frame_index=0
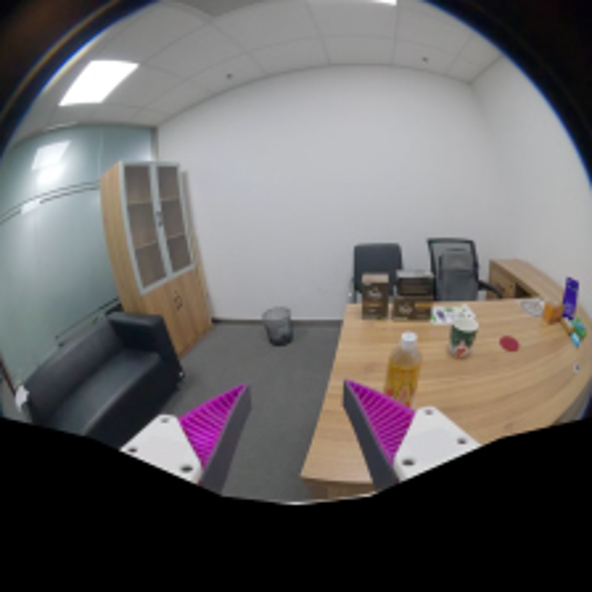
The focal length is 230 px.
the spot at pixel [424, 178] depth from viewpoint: 1.4 m
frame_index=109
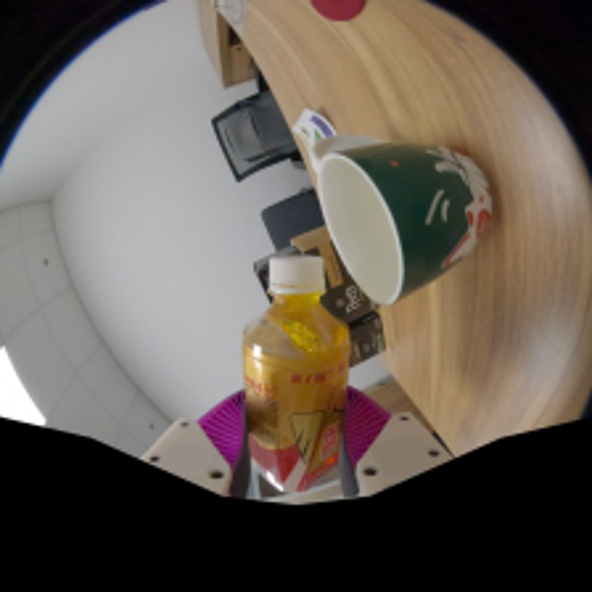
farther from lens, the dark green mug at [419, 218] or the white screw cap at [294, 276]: The white screw cap
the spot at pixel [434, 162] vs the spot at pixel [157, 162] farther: The spot at pixel [157, 162]
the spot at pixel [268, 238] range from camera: 1.4 m
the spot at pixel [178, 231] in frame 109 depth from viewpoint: 1.3 m
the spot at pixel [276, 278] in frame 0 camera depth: 2.1 m
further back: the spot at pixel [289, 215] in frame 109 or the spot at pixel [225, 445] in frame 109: The spot at pixel [289, 215] in frame 109
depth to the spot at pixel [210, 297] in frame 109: 1.4 m
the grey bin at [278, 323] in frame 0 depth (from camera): 1.9 m
